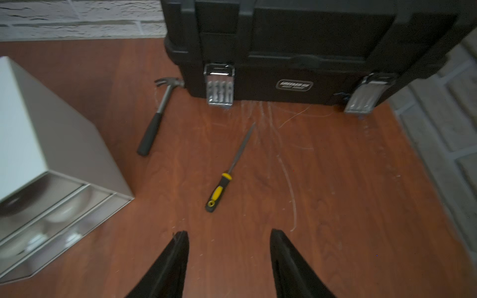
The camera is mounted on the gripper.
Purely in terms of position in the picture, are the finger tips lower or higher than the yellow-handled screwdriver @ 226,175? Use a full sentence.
The finger tips are lower in the picture.
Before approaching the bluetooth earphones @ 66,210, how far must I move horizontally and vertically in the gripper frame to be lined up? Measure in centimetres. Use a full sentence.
Aligning the claw with the bluetooth earphones @ 66,210 in the gripper frame takes 18.5cm left and 5.5cm down.
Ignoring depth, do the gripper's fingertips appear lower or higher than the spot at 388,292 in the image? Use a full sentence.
The gripper's fingertips are higher in the image.
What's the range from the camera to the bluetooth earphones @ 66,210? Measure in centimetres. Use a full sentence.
Looking through the camera, the bluetooth earphones @ 66,210 are about 18.7cm away.
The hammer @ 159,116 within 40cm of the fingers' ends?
Yes
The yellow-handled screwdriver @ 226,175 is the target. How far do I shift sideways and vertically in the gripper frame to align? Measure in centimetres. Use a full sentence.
In the end effector's frame, pointing the fingers straight at the yellow-handled screwdriver @ 226,175 calls for a shift of 0.9cm left and 7.5cm down.
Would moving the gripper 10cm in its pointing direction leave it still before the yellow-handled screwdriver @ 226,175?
Yes
